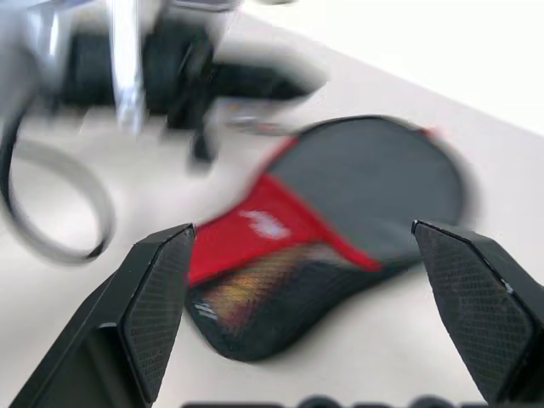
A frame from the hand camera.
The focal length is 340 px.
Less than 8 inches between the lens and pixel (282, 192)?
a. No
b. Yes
a. No
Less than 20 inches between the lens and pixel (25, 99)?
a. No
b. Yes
b. Yes
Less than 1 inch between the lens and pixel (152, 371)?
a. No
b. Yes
a. No
